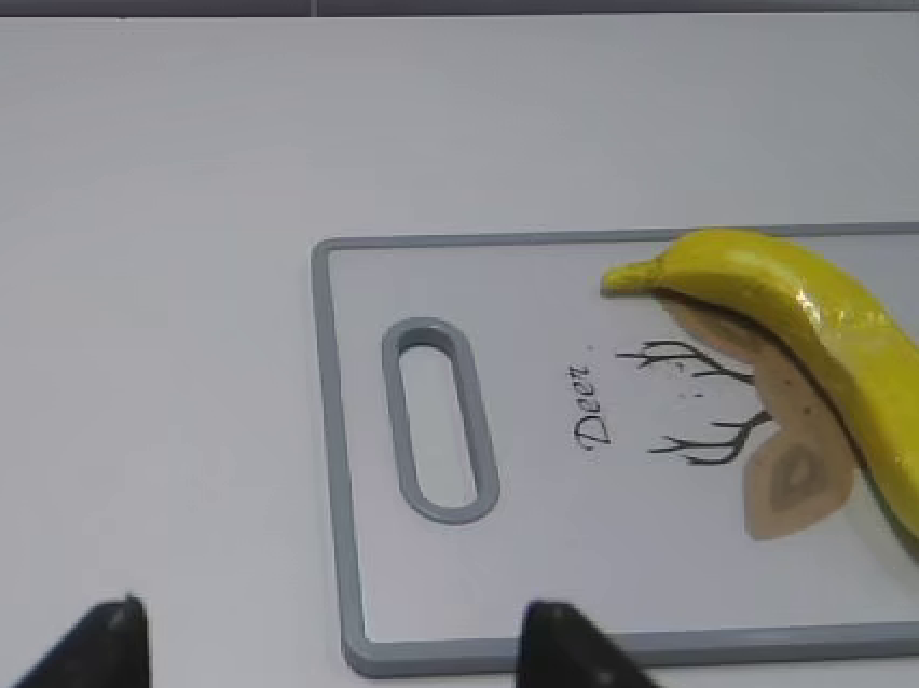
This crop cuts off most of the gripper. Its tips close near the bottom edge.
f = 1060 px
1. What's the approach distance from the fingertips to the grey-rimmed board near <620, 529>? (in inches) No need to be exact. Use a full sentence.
Looking down the gripper's axis, the fingertips are behind the grey-rimmed board near <620, 529> by 11 in.
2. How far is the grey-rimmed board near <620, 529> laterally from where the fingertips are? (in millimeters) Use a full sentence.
Measured left/right from the fingertips, the grey-rimmed board near <620, 529> sits 117 mm right.
